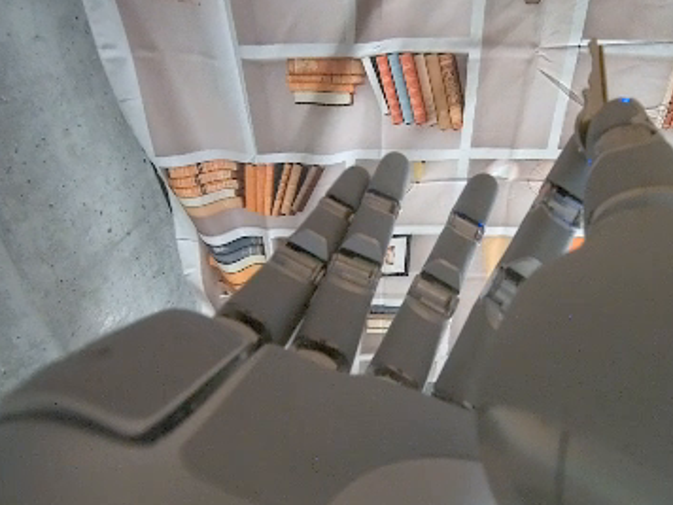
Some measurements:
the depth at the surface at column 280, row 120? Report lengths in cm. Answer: Looks like 73.9 centimetres.
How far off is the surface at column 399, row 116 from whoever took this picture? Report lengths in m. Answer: Roughly 0.695 metres.
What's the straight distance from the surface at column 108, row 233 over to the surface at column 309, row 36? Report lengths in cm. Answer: About 49.7 centimetres, straight-line.
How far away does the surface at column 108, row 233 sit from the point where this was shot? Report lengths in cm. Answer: Depth: 86.6 centimetres.
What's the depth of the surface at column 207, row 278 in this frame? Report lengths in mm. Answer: That's 905 millimetres.
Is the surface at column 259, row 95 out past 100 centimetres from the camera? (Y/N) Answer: N
